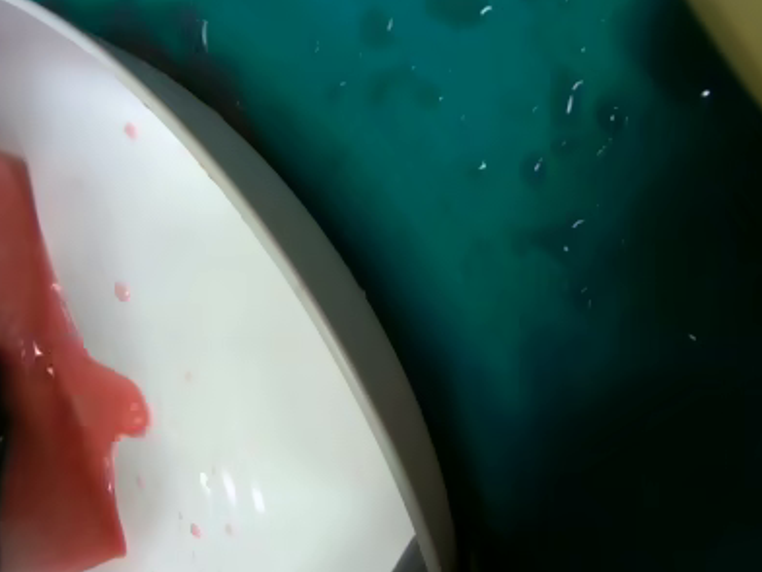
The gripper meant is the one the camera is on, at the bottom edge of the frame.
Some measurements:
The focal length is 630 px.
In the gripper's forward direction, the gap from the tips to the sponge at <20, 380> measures 4.1 centimeters.
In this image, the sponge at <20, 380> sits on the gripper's left.
